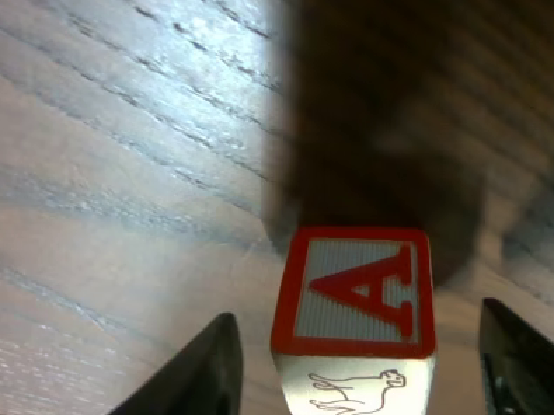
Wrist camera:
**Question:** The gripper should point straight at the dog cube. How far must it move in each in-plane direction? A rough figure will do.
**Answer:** Right 1 millimetre; up 12 millimetres

